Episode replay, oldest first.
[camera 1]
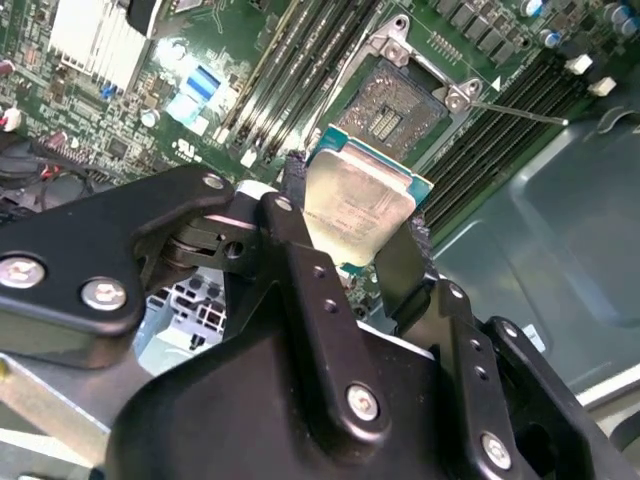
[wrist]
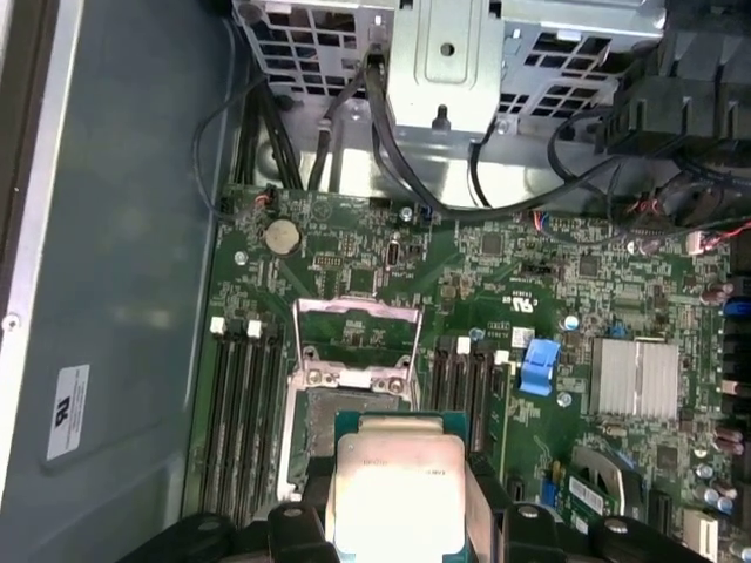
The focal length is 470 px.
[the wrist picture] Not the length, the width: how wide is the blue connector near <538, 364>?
18 mm.
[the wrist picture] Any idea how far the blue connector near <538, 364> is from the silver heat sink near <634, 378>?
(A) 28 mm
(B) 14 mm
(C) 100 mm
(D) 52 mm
D
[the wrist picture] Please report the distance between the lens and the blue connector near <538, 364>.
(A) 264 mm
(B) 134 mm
A
